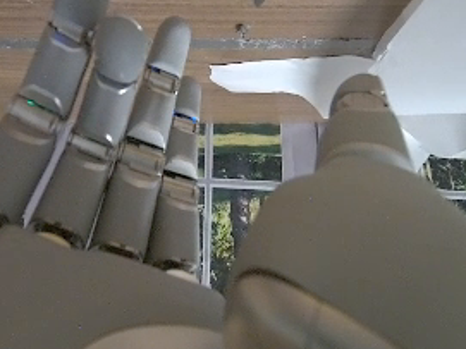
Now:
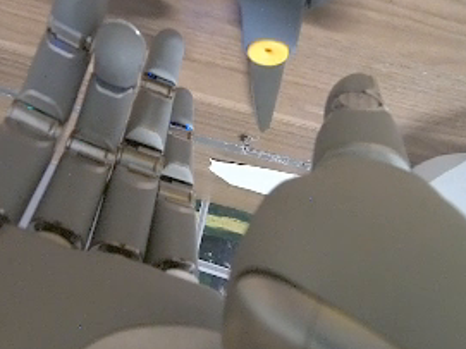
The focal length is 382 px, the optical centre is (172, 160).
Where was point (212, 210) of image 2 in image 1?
[217, 130]
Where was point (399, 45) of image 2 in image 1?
out of view
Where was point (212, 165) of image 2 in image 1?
[212, 74]
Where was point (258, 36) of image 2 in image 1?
out of view
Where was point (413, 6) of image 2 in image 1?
out of view
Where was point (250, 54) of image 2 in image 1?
out of view
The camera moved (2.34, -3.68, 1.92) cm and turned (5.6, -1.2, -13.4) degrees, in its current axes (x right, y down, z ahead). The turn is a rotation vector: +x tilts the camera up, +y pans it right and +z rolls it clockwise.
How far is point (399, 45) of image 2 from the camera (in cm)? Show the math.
Match in image 1: out of view, so can't triangulate
Estimated depth ~ 16.0 cm
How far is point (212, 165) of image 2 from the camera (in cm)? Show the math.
Match in image 1: (212, 74)
Lens distortion: small, but non-square pixels can throw off triangulation
Estimated depth ~ 38.4 cm
